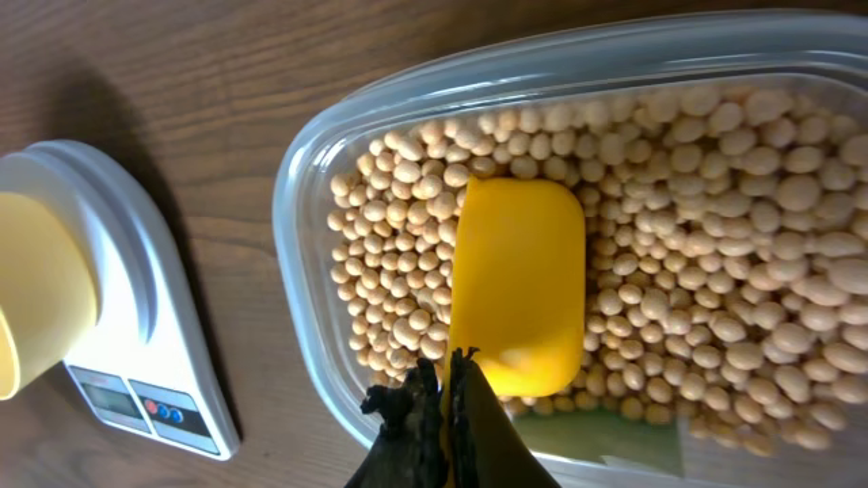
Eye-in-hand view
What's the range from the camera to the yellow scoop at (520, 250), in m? 0.112
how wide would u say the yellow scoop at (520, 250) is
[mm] 34
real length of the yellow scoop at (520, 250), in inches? 2.2
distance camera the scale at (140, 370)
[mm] 291
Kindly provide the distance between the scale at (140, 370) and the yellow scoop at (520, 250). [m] 0.293
